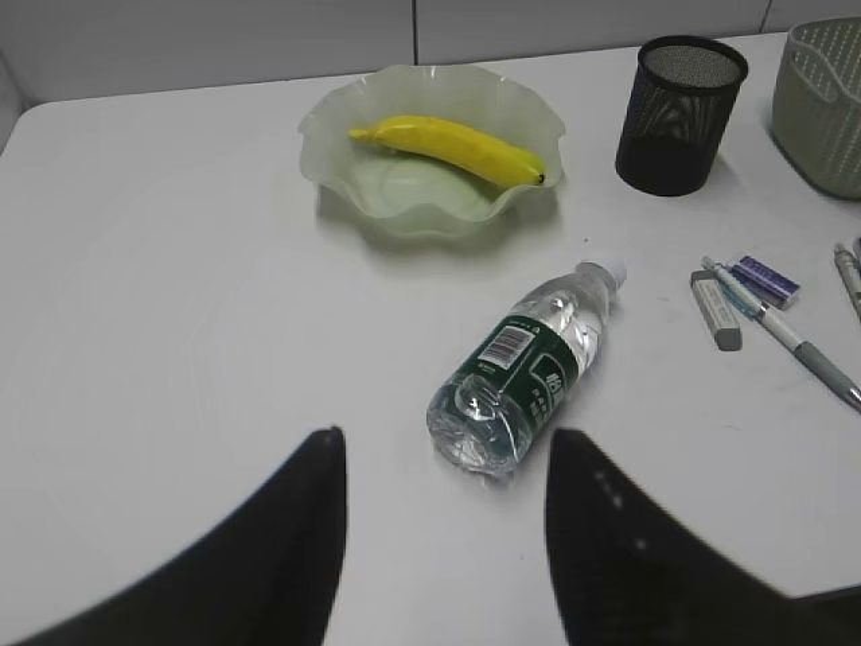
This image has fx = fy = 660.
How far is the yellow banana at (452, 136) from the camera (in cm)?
53.1
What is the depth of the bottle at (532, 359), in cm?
37.9
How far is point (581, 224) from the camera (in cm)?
53.2
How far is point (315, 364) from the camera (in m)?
0.440
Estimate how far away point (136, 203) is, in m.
0.555
